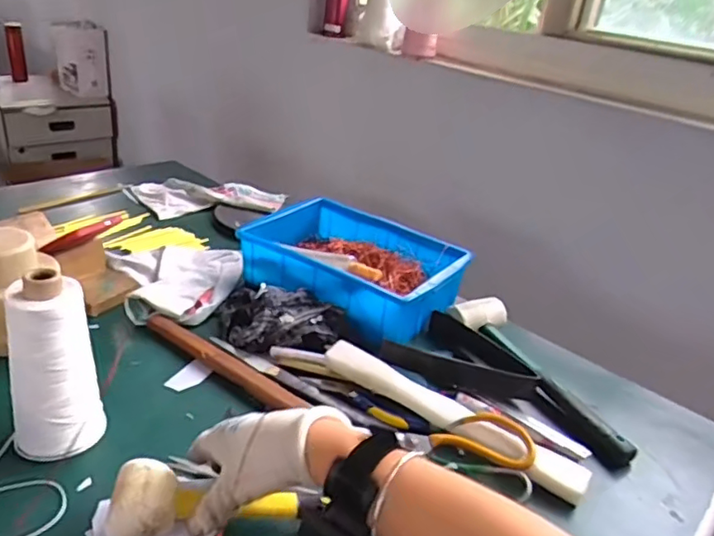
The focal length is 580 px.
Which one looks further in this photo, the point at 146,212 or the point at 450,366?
the point at 146,212

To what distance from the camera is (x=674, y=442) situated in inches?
26.72

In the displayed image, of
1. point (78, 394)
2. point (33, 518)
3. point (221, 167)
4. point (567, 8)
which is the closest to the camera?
point (33, 518)

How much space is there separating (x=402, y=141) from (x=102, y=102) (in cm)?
168.8

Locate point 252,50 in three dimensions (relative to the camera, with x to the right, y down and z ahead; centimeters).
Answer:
(-32.3, -67.3, 180.6)

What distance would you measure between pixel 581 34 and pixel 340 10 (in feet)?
2.13

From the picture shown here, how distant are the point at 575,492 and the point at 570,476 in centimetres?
1.6

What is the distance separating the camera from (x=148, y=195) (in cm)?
113.3

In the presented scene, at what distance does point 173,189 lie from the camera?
3.778 feet

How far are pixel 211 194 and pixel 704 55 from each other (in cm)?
93.3

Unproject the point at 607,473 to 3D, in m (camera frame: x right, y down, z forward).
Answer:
(0.264, 0.216, 0.616)

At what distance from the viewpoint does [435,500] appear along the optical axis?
347mm

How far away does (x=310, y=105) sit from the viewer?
66.00 inches

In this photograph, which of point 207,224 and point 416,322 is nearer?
point 416,322

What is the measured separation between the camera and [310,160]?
1.72 m

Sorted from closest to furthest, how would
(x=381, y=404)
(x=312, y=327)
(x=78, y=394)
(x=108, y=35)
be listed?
(x=78, y=394) < (x=381, y=404) < (x=312, y=327) < (x=108, y=35)

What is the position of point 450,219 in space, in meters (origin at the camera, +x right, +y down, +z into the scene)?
(0.235, -0.121, 1.463)

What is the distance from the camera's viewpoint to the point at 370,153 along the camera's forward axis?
5.126 feet

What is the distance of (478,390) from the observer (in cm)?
69.2

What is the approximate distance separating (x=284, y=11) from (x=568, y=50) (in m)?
0.80

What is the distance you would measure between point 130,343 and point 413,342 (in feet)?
1.22

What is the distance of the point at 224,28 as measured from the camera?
1.85 metres

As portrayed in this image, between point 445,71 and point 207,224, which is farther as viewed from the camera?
point 445,71
